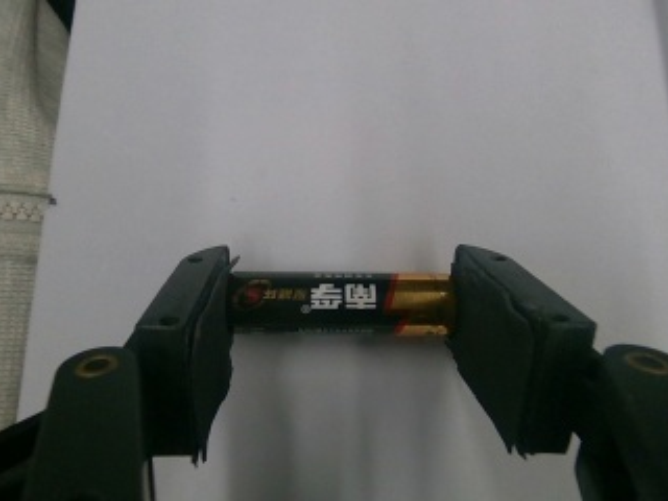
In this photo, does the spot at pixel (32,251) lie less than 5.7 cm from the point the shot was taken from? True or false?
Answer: false
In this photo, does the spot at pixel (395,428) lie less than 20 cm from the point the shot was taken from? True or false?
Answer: true
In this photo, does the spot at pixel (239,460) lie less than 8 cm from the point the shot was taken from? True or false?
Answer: false
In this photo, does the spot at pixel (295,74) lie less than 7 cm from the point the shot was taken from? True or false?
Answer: false
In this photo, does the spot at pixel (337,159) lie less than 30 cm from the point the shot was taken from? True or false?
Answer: true
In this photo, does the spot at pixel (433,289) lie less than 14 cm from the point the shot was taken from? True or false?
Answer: true
